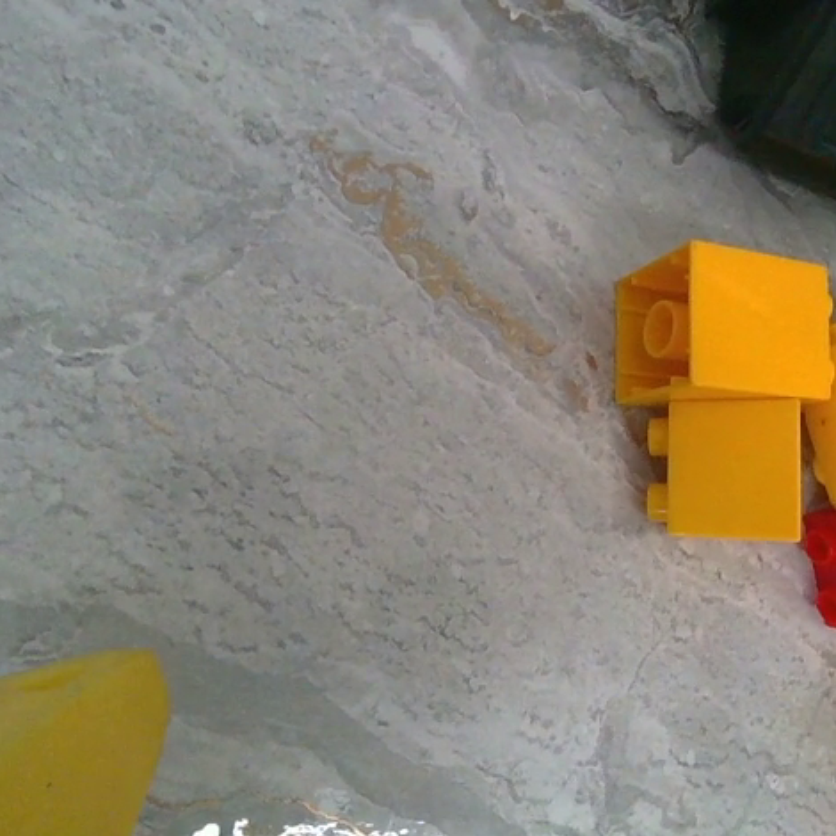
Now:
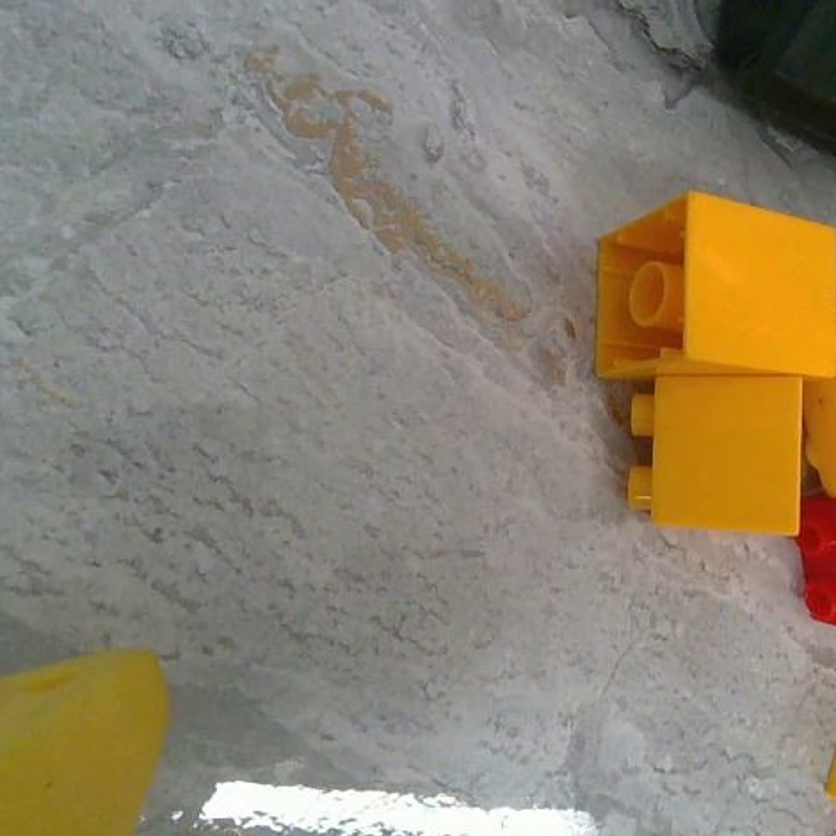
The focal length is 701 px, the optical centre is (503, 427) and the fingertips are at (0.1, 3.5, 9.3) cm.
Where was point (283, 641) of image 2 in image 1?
[345, 636]
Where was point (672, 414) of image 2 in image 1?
[684, 435]
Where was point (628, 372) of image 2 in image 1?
[645, 399]
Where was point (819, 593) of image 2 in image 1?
[829, 600]
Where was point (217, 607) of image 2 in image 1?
[289, 606]
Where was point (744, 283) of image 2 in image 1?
[744, 318]
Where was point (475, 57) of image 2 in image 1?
[504, 129]
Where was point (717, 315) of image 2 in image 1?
[721, 347]
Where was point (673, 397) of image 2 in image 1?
[685, 420]
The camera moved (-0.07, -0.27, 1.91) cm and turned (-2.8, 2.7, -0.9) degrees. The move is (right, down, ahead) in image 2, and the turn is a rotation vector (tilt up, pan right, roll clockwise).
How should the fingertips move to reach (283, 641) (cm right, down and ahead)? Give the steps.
Match in image 1: (345, 636)
Lens distortion: small
Corrected for the turn = (345, 636) rotated by (2.8, -2.7, 0.9) degrees = (309, 599)
Parallax in y = 599 - 641 = -42 px
Pixels from centre = 599 - 427 = 172 px
Depth = (focal length × move down - pixels from centre × move ahead) / parallax = (701 × (-0.27) - 172 × 1.91) / (-42) = (-189.27 - 328.52) / (-42) = -517.79 / (-42) = 12.3 cm
Right of the camera = (x - centre x) × depth / focal length = (283 - 503) × 12.3 / 701 = -3.9 cm
Down from the camera = (y - centre y) × depth / focal length = (641 - 427) × 12.3 / 701 = 3.8 cm
Offset = (right, down, depth) - fingertips = (-3.9, 3.8, 12.3) - (0.1, 3.5, 9.3) = (-4.0, 0.3, 3.0) cm
Between the fingers? no
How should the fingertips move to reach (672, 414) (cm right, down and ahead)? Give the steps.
Match in image 1: (684, 435)
Lens distortion: small
Corrected for the turn = (684, 435) rotated by (2.8, -2.7, 0.9) degrees = (649, 403)
Parallax in x = 649 - 672 = -23 px
Pixels from centre = 649 - 503 = 146 px
Depth = (focal length × move right - pixels from centre × move ahead) / parallax = (701 × (-0.07) - 146 × 1.91) / (-23) = (-49.07 - 278.86) / (-23) = -327.93 / (-23) = 14.3 cm
Right of the camera = (x - centre x) × depth / focal length = (672 - 503) × 14.3 / 701 = 3.4 cm
Down from the camera = (y - centre y) × depth / focal length = (414 - 427) × 14.3 / 701 = -0.3 cm
Offset = (right, down, depth) - fingertips = (3.4, -0.3, 14.3) - (0.1, 3.5, 9.3) = (3.3, -3.8, 5.0) cm
Between the fingers? no
